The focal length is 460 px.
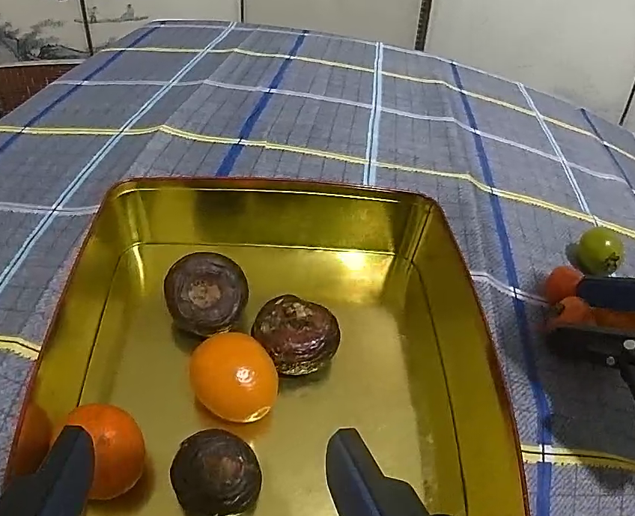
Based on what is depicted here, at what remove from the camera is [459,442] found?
0.631 ft

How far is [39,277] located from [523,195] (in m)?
0.36

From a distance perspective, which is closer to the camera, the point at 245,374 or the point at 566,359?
the point at 245,374

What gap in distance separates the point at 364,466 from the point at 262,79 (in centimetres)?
43.0

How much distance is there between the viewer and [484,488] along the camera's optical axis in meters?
0.16

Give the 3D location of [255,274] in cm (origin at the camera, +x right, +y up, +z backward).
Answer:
(-3.4, -0.9, -25.0)

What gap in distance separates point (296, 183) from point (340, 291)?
0.204 ft

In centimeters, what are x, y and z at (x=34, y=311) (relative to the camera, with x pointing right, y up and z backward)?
(-14.9, -2.6, -21.0)

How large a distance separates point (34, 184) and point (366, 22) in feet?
2.79

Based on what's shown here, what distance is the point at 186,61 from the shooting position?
1.573 feet

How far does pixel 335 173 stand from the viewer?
334 millimetres

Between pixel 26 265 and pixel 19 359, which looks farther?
pixel 26 265

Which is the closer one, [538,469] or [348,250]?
[538,469]

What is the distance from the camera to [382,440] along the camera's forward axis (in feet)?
0.63

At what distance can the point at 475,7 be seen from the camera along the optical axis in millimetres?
794

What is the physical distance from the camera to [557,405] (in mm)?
219

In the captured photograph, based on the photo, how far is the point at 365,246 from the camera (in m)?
0.27
